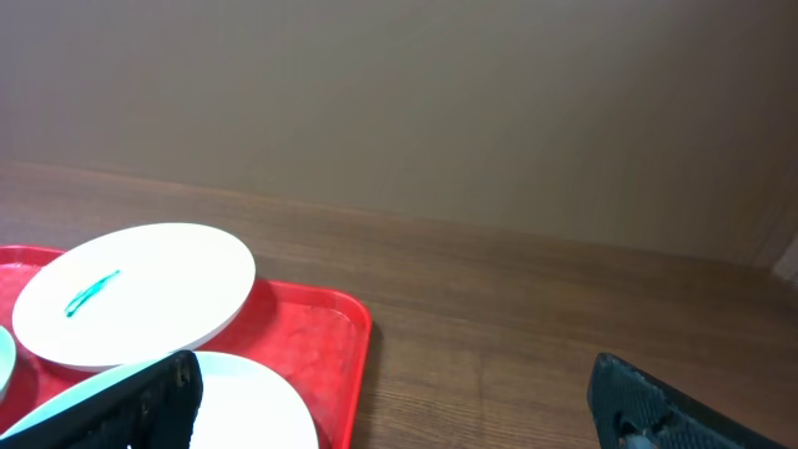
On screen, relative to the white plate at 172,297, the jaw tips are lower.
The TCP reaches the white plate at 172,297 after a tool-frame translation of 21.3 cm left, 15.2 cm down and 24.4 cm forward.
